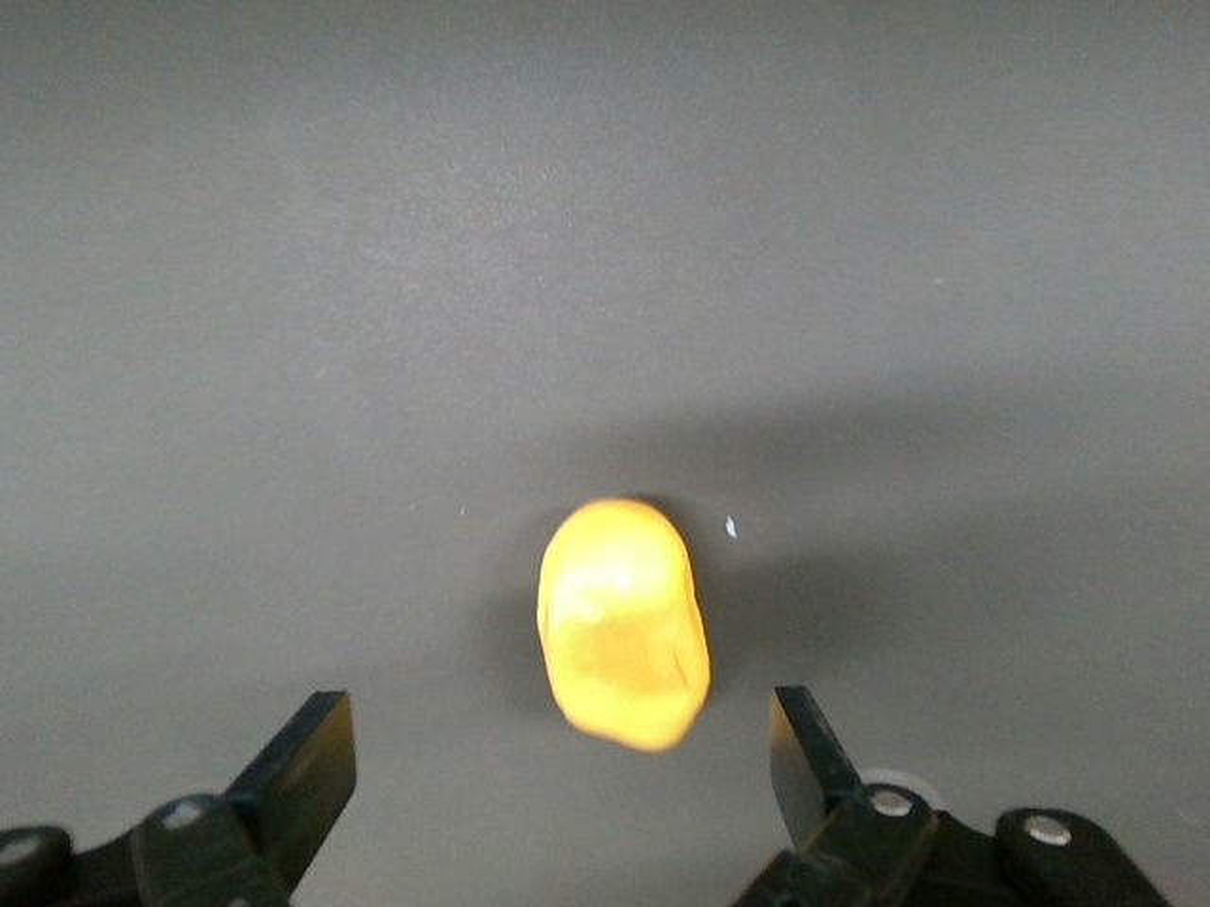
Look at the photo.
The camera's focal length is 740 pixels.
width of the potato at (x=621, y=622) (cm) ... 5.7
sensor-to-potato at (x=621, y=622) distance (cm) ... 25.2
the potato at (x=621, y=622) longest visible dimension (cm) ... 9.2
